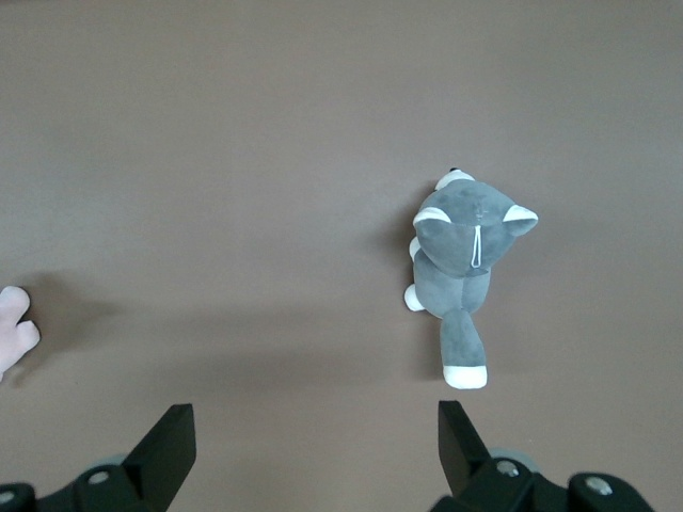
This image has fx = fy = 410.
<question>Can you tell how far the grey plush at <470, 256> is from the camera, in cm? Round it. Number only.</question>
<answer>47</answer>
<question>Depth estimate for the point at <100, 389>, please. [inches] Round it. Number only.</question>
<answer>24</answer>
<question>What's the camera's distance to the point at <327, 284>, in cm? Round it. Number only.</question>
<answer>61</answer>
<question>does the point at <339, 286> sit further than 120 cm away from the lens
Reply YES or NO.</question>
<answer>NO.</answer>
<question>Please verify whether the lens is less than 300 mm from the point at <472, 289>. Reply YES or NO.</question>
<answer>NO.</answer>
